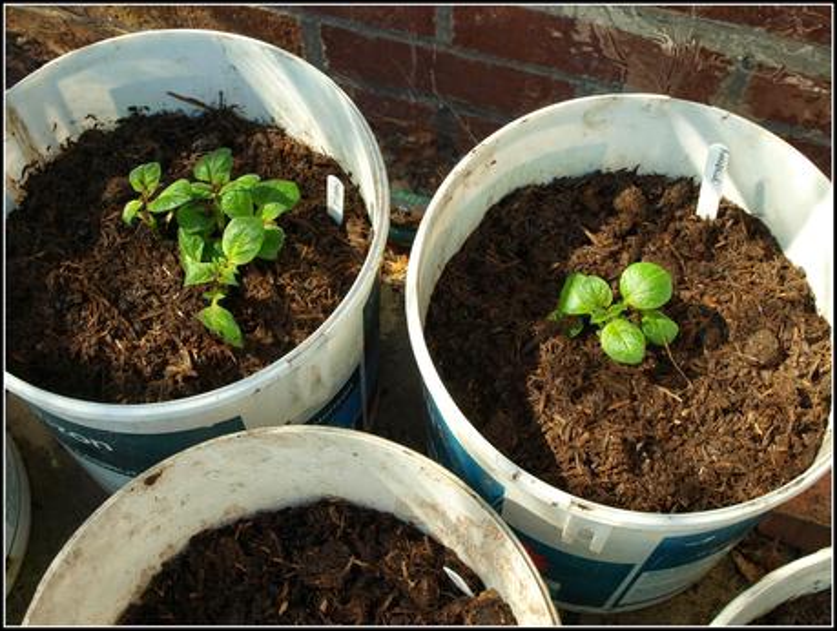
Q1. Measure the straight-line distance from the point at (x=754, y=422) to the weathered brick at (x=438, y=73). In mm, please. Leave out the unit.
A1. 361

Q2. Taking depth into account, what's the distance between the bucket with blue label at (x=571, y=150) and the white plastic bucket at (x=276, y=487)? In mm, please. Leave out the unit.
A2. 308

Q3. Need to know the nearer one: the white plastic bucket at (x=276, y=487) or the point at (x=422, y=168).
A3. white plastic bucket at (x=276, y=487)

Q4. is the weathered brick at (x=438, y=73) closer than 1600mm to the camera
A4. yes

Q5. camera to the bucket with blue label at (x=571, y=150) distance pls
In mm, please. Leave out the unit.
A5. 968

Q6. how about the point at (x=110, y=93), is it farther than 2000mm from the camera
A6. no

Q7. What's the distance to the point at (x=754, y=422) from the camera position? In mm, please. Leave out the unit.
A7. 885

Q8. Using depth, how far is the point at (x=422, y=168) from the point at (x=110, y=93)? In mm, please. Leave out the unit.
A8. 263

